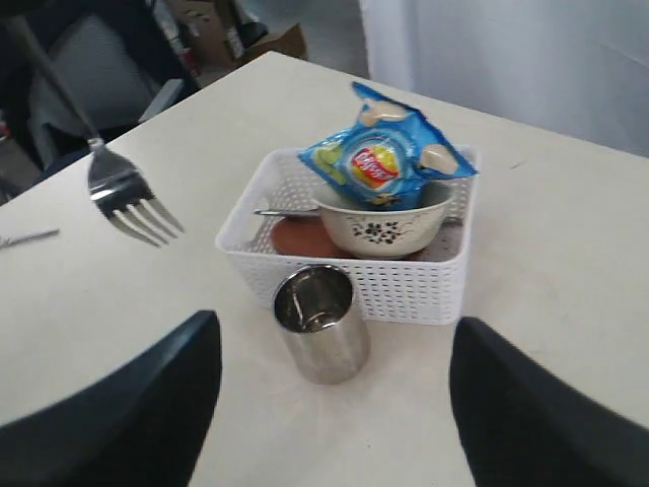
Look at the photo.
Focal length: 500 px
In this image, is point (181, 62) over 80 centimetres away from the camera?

Yep.

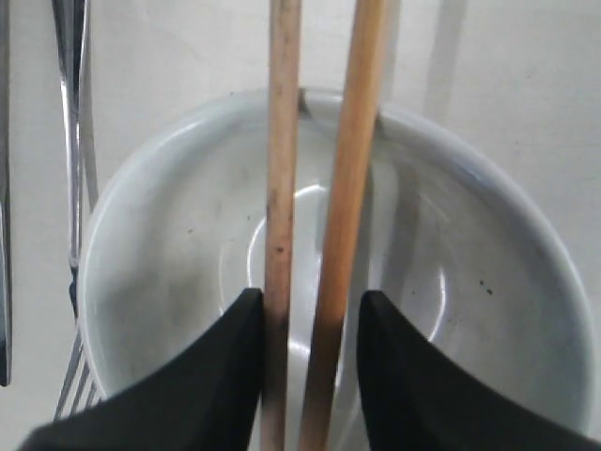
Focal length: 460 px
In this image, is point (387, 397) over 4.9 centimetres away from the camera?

Yep.

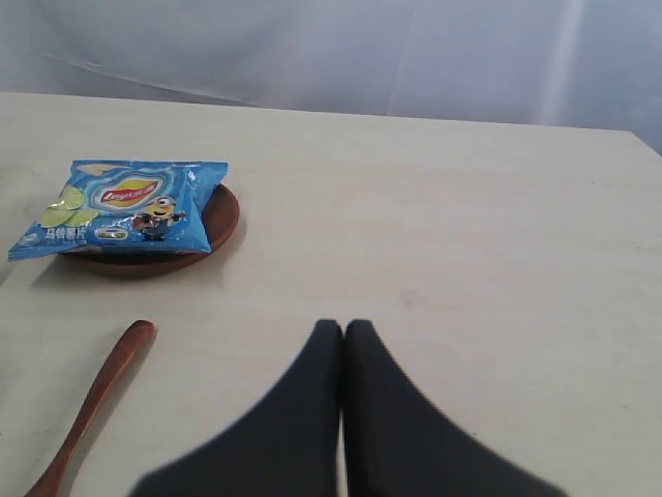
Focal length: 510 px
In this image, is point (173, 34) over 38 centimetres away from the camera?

Yep.

